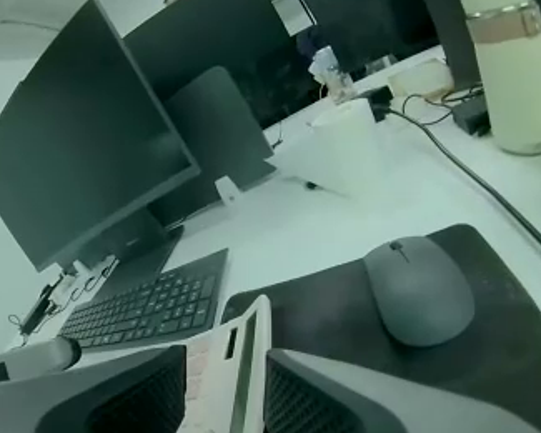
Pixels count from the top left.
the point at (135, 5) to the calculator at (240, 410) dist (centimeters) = 337.9
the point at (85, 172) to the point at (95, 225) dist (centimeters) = 9.9
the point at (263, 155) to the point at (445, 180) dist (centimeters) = 31.3
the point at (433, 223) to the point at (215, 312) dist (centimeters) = 23.1
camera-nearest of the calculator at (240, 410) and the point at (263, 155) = calculator at (240, 410)
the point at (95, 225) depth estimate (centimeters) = 38.1
